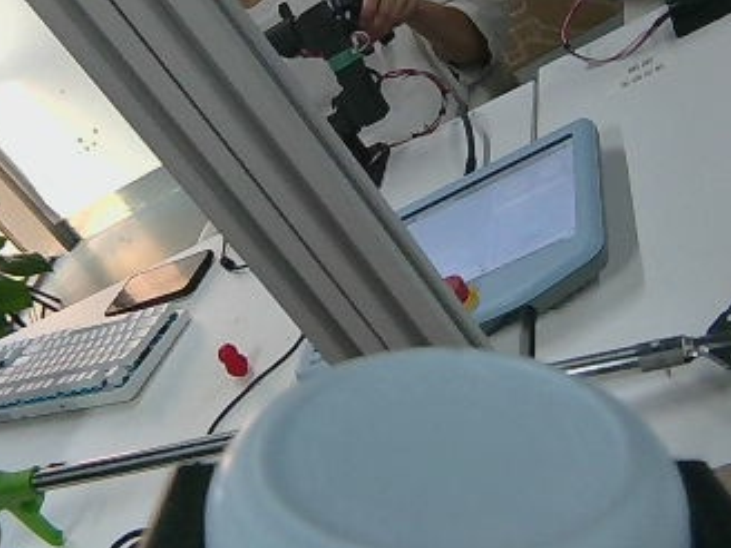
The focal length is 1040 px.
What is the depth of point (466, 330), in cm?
47.3
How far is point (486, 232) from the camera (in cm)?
90.0
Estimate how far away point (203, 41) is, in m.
0.395
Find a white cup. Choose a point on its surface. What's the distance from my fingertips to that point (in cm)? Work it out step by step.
Where the fingertips would meet: pixel (437, 511), depth ≈ 16.0 cm
White cup: pixel (429, 511), depth ≈ 11.3 cm
Ahead = object depth - fingertip depth = 11.3 - 16.0 = -4.7 cm
Right of the fingertips ≈ -0.4 cm
Down from the fingertips ≈ -1.7 cm
Distance = √(ahead² + right² + down²) = √((-4.7)² + (-0.4)² + (-1.7)²) = 5.0 cm
